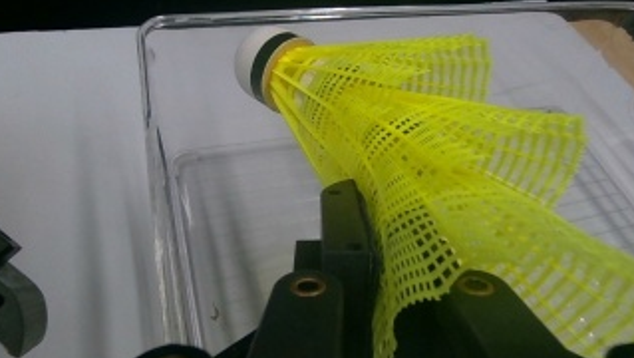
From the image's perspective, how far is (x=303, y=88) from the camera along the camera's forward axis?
12.4 cm

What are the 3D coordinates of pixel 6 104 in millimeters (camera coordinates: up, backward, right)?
(37, -219, -155)

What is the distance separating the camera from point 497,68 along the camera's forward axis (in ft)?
1.00

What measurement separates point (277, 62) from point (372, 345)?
0.09 meters

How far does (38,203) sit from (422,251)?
0.591 ft

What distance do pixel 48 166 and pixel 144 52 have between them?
0.300 ft

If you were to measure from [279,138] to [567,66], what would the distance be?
0.775ft

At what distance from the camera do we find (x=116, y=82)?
0.785 ft

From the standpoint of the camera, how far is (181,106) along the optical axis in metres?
0.24

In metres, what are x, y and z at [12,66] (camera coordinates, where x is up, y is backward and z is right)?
(0.060, -0.234, -0.161)

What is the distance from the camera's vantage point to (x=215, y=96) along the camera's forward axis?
246 mm

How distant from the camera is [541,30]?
345 mm

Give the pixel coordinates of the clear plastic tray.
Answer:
[156,150]

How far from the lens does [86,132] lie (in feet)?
0.71

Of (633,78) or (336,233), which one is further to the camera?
(633,78)

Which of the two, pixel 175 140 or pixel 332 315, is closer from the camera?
pixel 332 315

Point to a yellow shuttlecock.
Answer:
(426, 160)

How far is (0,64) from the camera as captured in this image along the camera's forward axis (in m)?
0.23

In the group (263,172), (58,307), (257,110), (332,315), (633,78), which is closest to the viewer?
(332,315)
